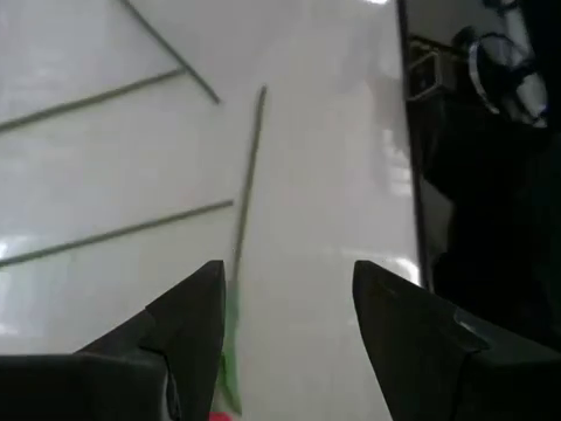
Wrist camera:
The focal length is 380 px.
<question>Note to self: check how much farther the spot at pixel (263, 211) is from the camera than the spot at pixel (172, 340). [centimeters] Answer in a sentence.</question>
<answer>I'd say 28.0 cm.</answer>
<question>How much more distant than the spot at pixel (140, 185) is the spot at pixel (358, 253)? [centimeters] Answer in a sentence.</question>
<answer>I'd say 7.7 cm.</answer>
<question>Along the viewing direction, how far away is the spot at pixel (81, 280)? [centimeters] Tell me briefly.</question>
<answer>Roughly 26.4 cm.</answer>
